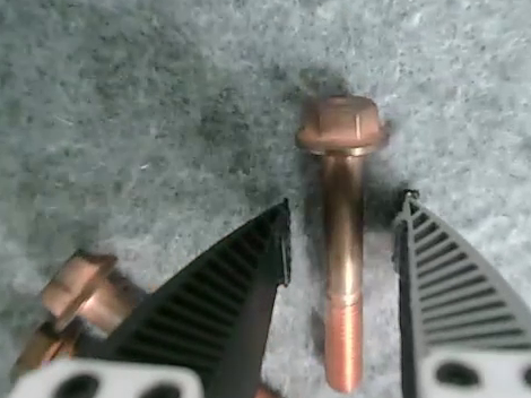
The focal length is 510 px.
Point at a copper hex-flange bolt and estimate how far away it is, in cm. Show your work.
Pixel: (80, 291)
Edges: (86, 319), (90, 254)
Apparent span = √((90 − 86)² + (319 − 254)²) = 65 px
True span ≈ 1.4 cm
Distance from the camera = focal length × true span ÷ apparent span = 510 × 1.4 ÷ 65 = 11.0 cm
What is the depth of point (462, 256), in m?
0.100
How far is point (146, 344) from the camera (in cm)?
8.4
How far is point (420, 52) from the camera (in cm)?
11.1
